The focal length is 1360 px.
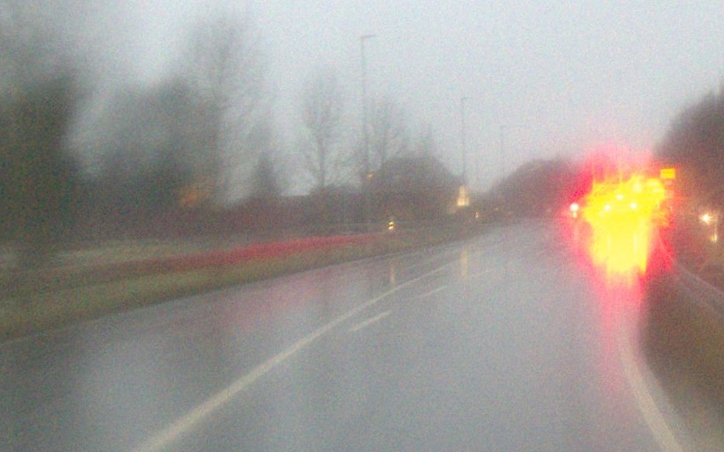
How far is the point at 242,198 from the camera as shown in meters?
42.0

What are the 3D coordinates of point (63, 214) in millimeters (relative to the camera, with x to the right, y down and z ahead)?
(-5758, -217, 27122)

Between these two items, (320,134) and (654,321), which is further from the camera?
(320,134)

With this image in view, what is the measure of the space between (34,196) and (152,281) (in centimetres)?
335

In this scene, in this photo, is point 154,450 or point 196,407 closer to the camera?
point 154,450

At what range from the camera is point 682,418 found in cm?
981

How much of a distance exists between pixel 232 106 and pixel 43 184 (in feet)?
50.0

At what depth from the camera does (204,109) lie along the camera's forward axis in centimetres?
4187

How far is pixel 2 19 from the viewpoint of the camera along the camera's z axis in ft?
89.1

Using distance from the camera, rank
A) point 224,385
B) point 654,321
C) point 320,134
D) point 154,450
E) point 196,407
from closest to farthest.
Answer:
point 154,450 → point 196,407 → point 224,385 → point 654,321 → point 320,134

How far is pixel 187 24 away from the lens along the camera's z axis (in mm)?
41609

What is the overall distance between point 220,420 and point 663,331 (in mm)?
7849

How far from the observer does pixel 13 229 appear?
2698cm

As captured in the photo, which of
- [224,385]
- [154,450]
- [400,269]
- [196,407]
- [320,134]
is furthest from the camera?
[320,134]

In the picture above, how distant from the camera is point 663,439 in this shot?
9.01 metres

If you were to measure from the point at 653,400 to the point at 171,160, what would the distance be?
3248 centimetres

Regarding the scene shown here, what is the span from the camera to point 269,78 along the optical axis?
4180cm

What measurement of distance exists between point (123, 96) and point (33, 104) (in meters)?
1.75

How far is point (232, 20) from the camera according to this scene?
1638 inches

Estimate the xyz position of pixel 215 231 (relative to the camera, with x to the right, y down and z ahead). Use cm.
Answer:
(-438, 16, 4183)

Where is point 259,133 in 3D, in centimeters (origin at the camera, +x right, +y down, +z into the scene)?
(-313, -270, 4243)

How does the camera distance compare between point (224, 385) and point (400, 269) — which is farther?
point (400, 269)

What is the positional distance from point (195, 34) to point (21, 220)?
1650 centimetres
